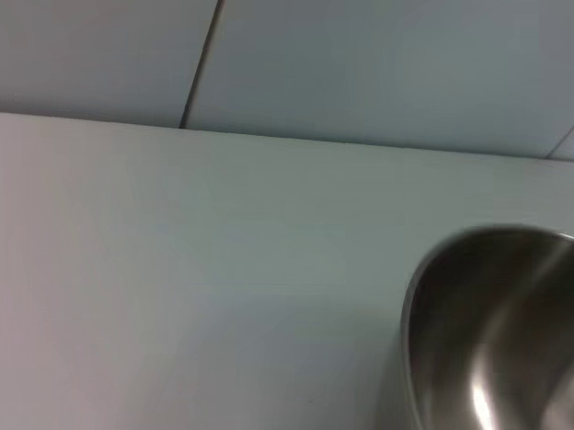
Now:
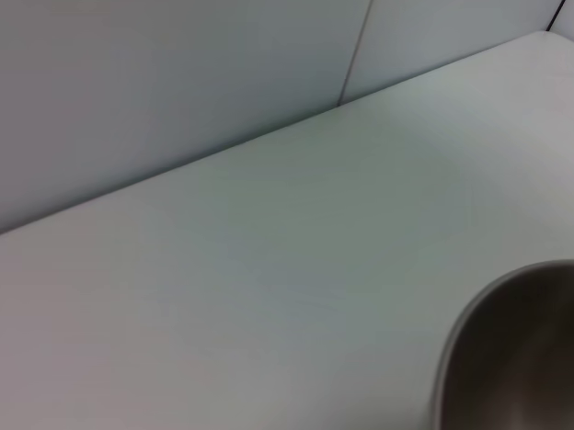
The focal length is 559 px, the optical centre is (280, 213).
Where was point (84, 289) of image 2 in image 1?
[355, 194]
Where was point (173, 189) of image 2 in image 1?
[416, 162]
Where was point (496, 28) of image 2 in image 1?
out of view
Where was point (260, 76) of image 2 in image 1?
[507, 107]
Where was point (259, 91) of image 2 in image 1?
[500, 119]
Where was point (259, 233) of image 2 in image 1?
[476, 214]
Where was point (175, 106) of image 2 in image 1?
[444, 102]
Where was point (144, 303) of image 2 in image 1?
[393, 219]
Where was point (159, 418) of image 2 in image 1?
[400, 286]
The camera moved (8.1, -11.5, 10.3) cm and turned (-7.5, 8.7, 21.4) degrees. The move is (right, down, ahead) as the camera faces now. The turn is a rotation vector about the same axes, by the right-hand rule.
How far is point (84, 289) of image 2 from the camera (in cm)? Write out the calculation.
Match in image 1: (355, 194)
Lens distortion: small
With the camera's turn undone = (355, 194) rotated by (7.5, -8.7, -21.4) degrees = (246, 111)
Parallax in y = 111 - 289 = -178 px
Pixels from centre = 111 - 213 = -102 px
Depth = (focal length × move down - pixels from centre × move ahead) / parallax = (559 × (-11.5) - (-102) × 10.3) / (-178) = (-6428.5 - (-1050.6)) / (-178) = -5377.9 / (-178) = 30.2 cm
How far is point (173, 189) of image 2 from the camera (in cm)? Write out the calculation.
Match in image 1: (416, 162)
Lens distortion: small
With the camera's turn undone = (416, 162) rotated by (7.5, -8.7, -21.4) degrees = (291, 59)
Parallax in y = 59 - 189 = -130 px
Pixels from centre = 59 - 213 = -154 px
Depth = (focal length × move down - pixels from centre × move ahead) / parallax = (559 × (-11.5) - (-154) × 10.3) / (-130) = (-6428.5 - (-1586.2)) / (-130) = -4842.3 / (-130) = 37.2 cm
